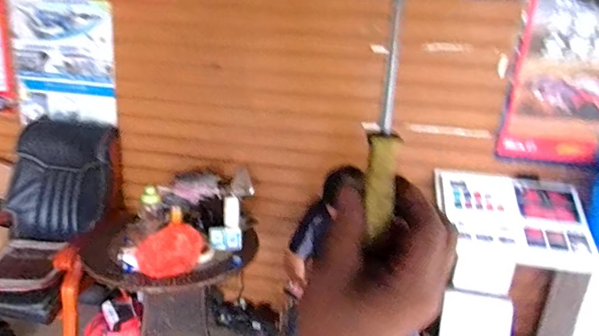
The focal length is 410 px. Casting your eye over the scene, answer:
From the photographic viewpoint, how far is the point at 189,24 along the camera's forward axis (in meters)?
2.213

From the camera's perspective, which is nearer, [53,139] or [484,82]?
[484,82]

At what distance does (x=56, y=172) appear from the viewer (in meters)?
2.334

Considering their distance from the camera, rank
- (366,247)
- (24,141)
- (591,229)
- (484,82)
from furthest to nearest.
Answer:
(24,141)
(484,82)
(591,229)
(366,247)

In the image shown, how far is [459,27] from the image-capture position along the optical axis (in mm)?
1973

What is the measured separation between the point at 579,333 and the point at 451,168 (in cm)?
97.2

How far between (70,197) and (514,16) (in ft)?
8.193

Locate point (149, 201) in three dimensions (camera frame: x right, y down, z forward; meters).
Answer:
(-0.679, 0.149, 1.821)

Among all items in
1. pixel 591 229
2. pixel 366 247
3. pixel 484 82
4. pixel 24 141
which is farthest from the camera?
pixel 24 141

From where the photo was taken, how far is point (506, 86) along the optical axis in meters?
2.015

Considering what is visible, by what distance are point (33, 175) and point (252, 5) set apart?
158.0 centimetres

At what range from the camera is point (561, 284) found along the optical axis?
2.164 m

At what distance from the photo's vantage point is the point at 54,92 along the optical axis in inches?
96.00

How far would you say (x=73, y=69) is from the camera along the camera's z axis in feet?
7.777

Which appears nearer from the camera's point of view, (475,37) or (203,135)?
(475,37)

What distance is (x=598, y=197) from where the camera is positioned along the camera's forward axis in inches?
71.19

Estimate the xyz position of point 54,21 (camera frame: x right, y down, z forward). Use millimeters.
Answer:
(-1409, -840, 2305)

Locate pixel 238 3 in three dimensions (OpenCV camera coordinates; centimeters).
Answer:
(-31.9, -85.6, 212.8)

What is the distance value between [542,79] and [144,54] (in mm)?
2050

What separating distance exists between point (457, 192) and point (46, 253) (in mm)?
2193

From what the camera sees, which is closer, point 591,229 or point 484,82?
point 591,229

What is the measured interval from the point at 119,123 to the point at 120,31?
53.3 cm

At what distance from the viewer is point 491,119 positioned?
2.085 metres
